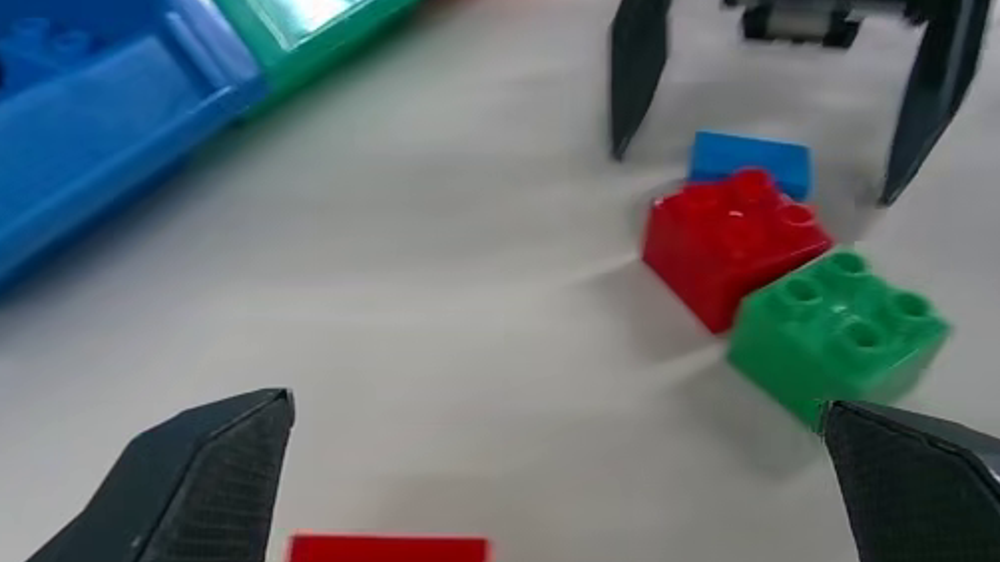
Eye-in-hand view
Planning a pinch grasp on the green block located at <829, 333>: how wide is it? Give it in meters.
0.037 m

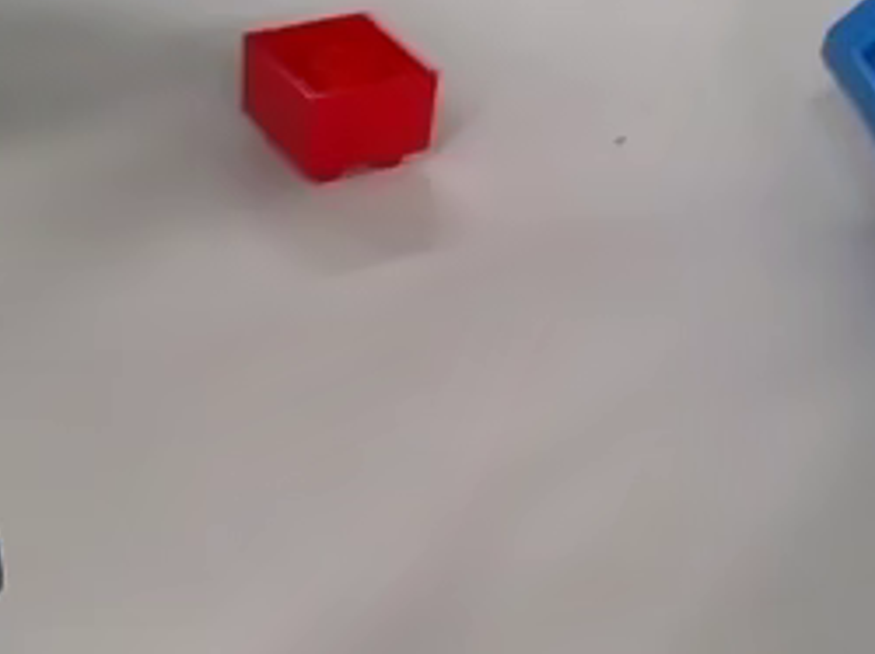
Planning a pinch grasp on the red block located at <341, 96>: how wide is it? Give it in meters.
0.042 m

